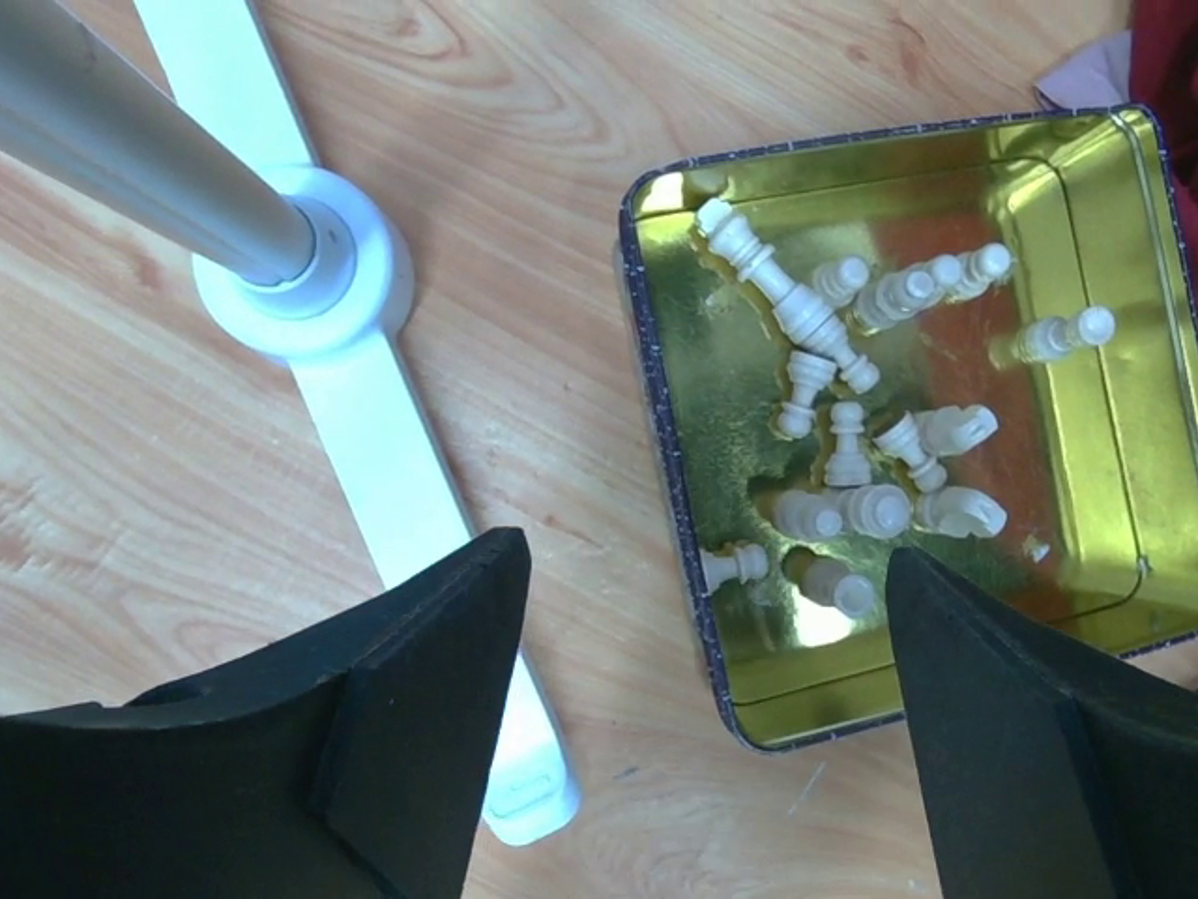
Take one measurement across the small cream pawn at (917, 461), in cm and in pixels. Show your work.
Physical size ~ 2.6 cm
Opposite edges: (892, 428), (937, 488)
Size in pixels = sqrt((937 - 892)**2 + (488 - 428)**2) = 75 px
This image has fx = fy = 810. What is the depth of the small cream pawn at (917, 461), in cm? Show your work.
Distance from the camera = focal length * physical size / size in pixels = 810 * 2.6 / 75 = 28.1 cm
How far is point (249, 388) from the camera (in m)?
0.256
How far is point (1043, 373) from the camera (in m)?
0.296
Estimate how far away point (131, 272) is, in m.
0.251
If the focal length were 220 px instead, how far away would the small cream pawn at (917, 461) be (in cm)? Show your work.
Distance from the camera = focal length * physical size / size in pixels = 220 * 2.6 / 75 = 7.6 cm
